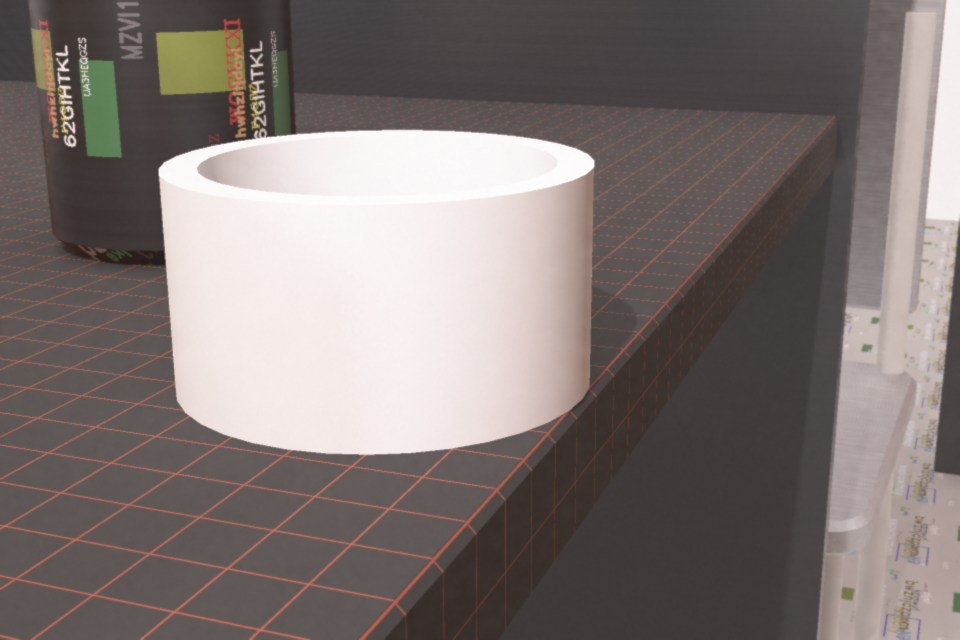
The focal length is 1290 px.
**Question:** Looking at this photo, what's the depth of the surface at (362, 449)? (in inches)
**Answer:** Approximately 9.6 inches.

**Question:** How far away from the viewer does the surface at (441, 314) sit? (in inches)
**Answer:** Depth: 9.4 inches.

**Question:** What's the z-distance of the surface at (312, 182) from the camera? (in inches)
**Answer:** The depth is 12.1 inches.

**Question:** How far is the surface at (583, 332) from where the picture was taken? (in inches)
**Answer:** Estimated at 10.5 inches.

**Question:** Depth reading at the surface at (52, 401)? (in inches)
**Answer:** 10.7 inches.

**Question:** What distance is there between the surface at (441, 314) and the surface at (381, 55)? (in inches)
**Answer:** That's roughly 22.3 inches.

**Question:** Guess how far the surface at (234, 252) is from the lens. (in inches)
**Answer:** I'd estimate 9.4 inches.

